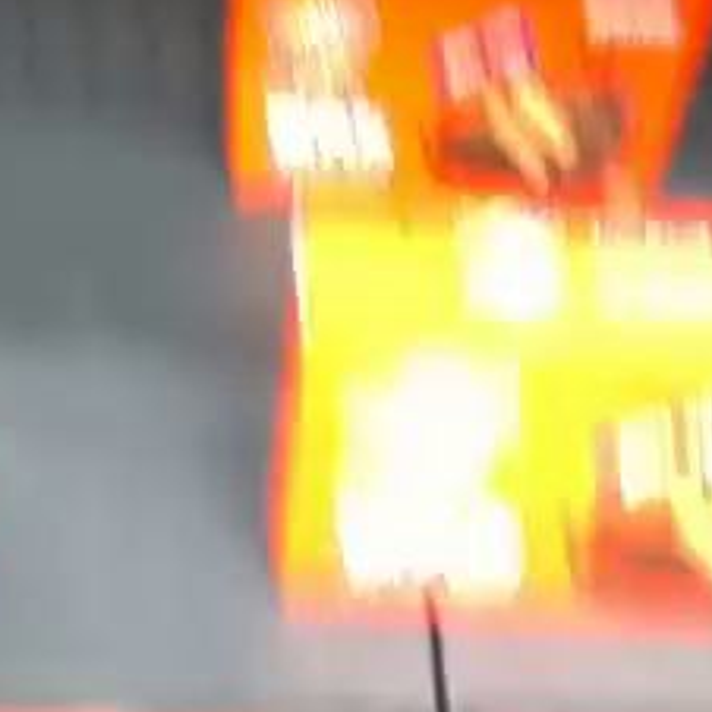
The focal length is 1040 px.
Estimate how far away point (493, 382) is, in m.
0.237
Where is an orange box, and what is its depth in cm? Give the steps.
Location: (461, 58)
Edges: (228, 63), (700, 63)
Size in pixels = 700 − 228 = 472 px
Real size ≈ 18.0 cm
Distance = focal length × real size / size in pixels = 1040 × 18.0 / 472 = 39.7 cm
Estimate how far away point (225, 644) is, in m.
0.280
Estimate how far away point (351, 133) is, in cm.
41.7
